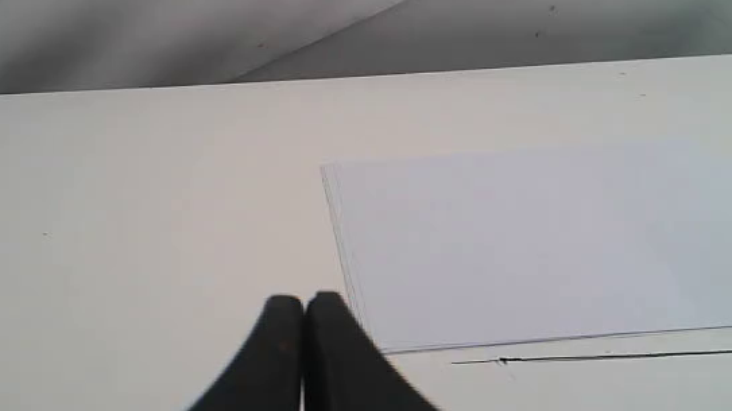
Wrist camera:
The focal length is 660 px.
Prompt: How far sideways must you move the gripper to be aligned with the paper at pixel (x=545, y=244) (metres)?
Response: Right 0.163m

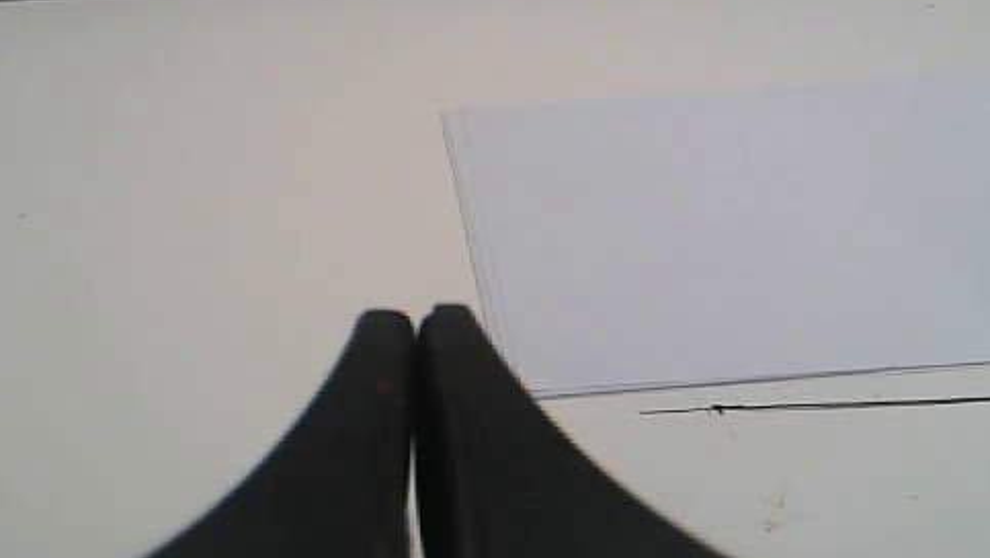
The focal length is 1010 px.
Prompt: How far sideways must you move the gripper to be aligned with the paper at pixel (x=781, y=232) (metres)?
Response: Right 0.164m

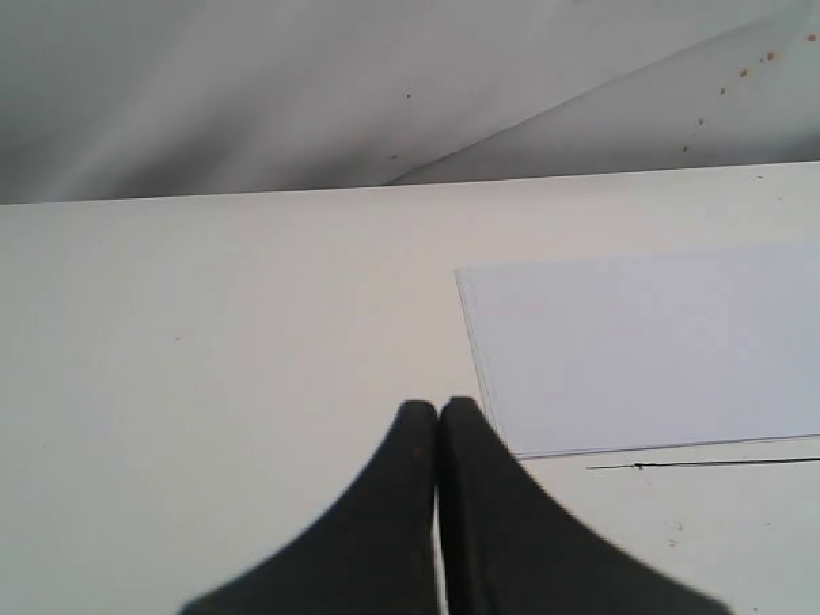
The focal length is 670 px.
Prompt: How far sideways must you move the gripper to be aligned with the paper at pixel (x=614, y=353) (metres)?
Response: Right 0.119m

